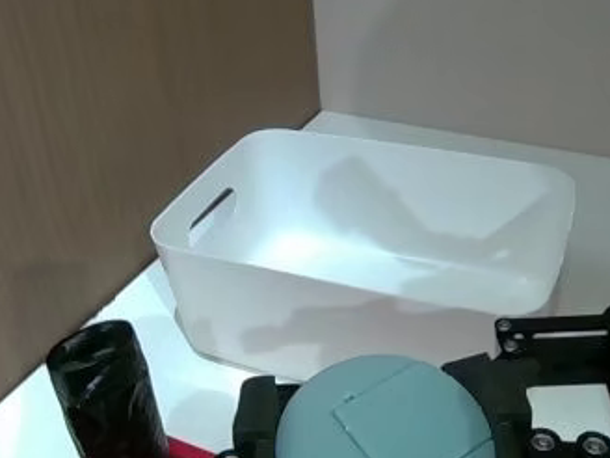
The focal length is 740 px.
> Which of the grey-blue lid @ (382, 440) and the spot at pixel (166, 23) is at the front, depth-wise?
The grey-blue lid @ (382, 440).
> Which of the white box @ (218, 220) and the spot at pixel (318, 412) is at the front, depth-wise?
The spot at pixel (318, 412).
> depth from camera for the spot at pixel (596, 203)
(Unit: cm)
73.6 cm.
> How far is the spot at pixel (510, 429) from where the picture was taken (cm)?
16.5 cm.
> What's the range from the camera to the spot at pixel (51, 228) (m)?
0.593 m.
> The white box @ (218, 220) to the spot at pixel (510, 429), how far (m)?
0.506 m.
